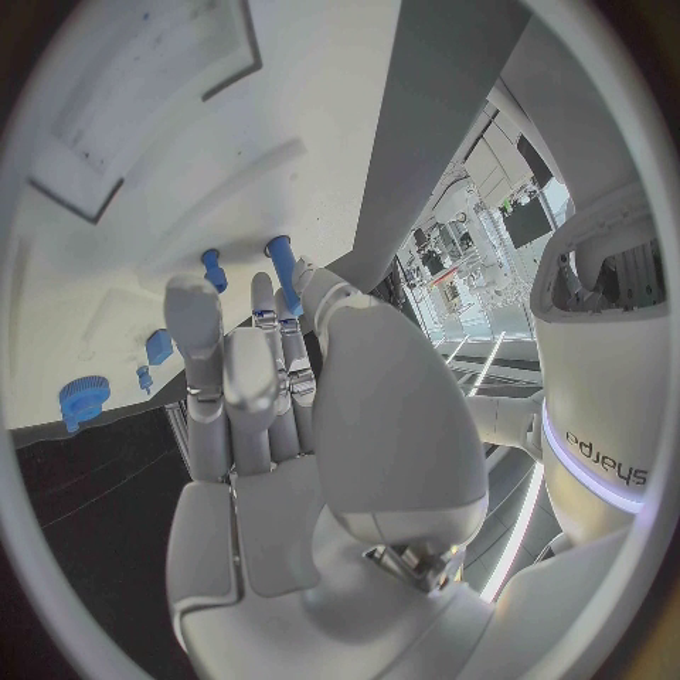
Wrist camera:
Which is at less depth: pixel (354, 197) or pixel (455, 285)? Reply in plain English.

Looks like pixel (354, 197).

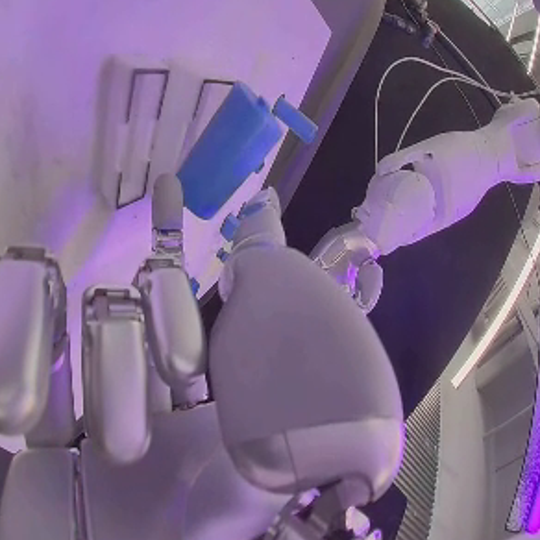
Which is at less depth: pixel (389, 111) or pixel (63, 36)? Reply in plain English.

Looks like pixel (63, 36).

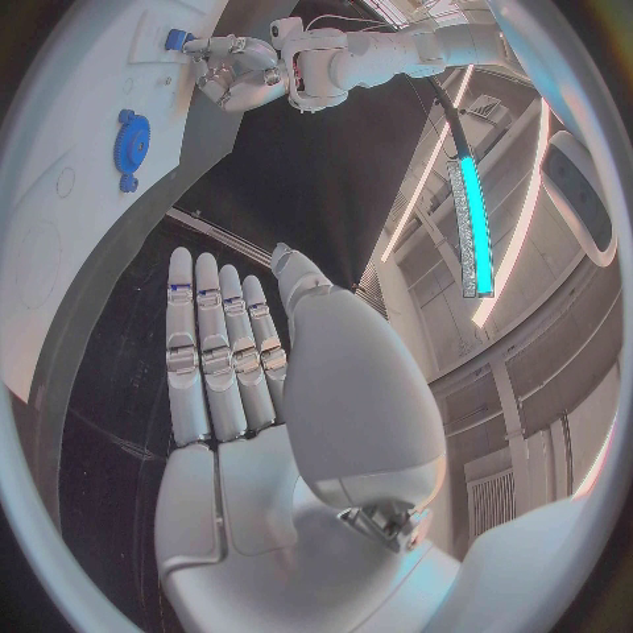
Which is at less depth: pixel (260, 268) or pixel (228, 183)? Reply in plain English.

Looks like pixel (228, 183).

